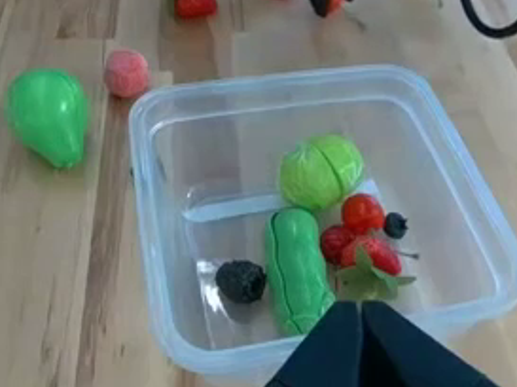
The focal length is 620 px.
(1) After swapping the positions of the pink ball @ (x=125, y=61) and the dark berry @ (x=239, y=276) in an editor, which side of the pink ball @ (x=125, y=61) is the dark berry @ (x=239, y=276) on, right or left?
(A) left
(B) right
Solution: (A) left
(2) If a banner gradually covered the image from the bottom up, which of the pink ball @ (x=125, y=61) or the green ball @ (x=322, y=165) would be hidden first?
(A) the pink ball
(B) the green ball
Solution: (B) the green ball
(3) Splitting the picture with one vertical line so the green ball @ (x=322, y=165) and the dark berry @ (x=239, y=276) land on different sides, which side gets the dark berry @ (x=239, y=276): left or right?
(A) right
(B) left
Solution: (B) left
(4) A person faces the camera. To push the pink ball @ (x=125, y=61) toward the green ball @ (x=322, y=165), which way should they slide it, their right or left?
(A) right
(B) left
Solution: (B) left
(5) Once the picture is rotated 180 degrees, which would have the larger top-origin y pixel value, the pink ball @ (x=125, y=61) or the green ball @ (x=322, y=165)?
(A) the green ball
(B) the pink ball
Solution: (B) the pink ball
